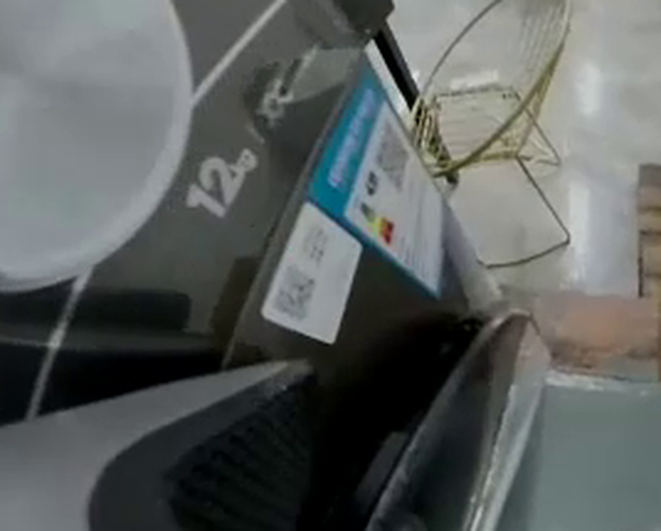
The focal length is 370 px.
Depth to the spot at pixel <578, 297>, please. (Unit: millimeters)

Maybe 655mm.

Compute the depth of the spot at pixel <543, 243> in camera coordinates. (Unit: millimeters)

Close to 1014mm.

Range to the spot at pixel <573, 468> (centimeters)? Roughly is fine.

Looks like 56cm.

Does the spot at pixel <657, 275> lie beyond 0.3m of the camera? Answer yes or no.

Yes

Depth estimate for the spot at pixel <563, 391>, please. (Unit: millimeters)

It's about 615mm away.

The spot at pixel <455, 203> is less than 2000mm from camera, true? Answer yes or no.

Yes

